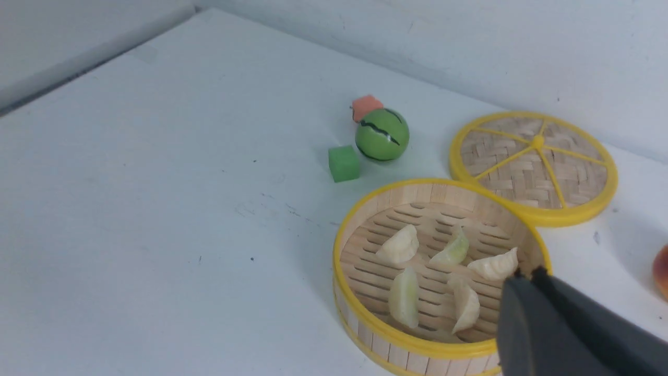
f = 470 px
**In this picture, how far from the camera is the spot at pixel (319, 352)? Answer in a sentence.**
Relative to the camera, the spot at pixel (319, 352) sits at a depth of 48.1 cm.

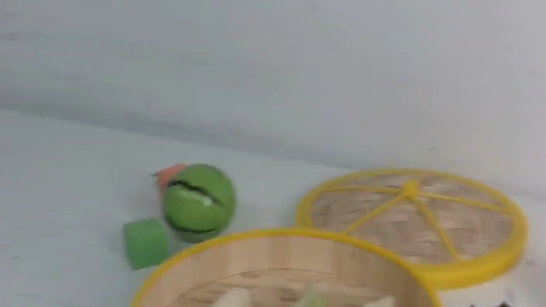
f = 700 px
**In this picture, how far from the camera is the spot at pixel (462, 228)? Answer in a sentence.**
Relative to the camera, the spot at pixel (462, 228) sits at a depth of 66.4 cm.

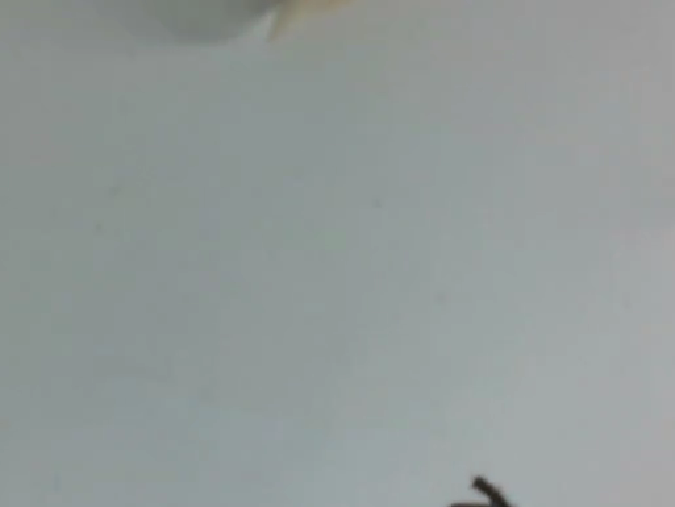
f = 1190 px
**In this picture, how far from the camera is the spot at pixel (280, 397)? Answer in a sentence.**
Relative to the camera, the spot at pixel (280, 397) sits at a depth of 23.3 cm.

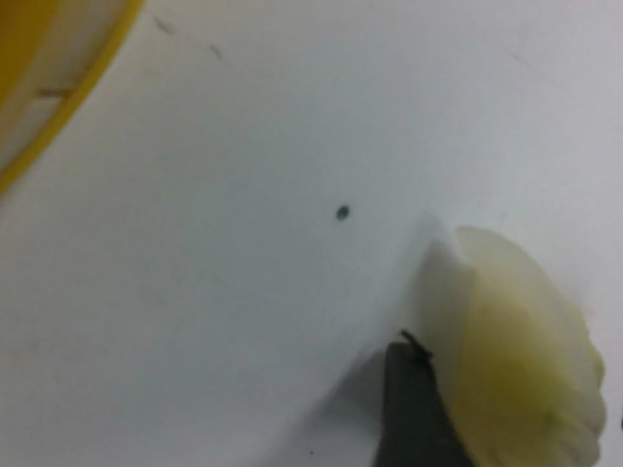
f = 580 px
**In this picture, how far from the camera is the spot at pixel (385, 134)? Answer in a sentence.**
Relative to the camera, the spot at pixel (385, 134) sits at a depth of 10.3 cm.

